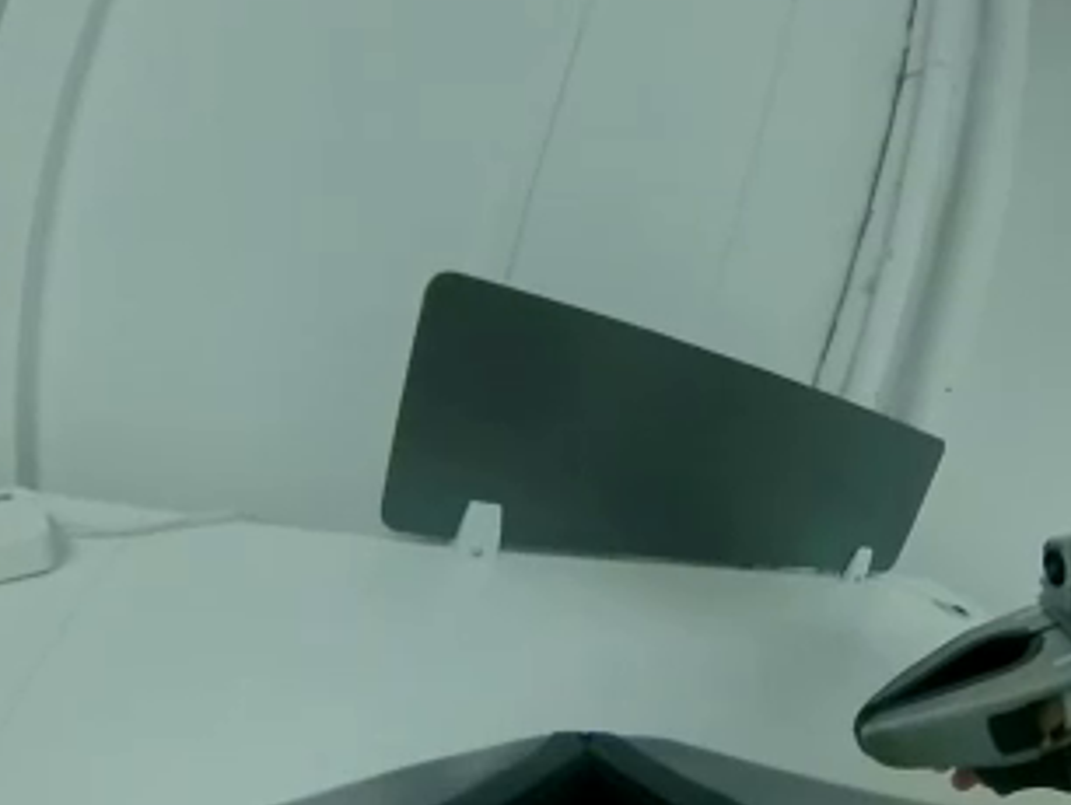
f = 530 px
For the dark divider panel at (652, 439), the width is 24.1 centimetres.
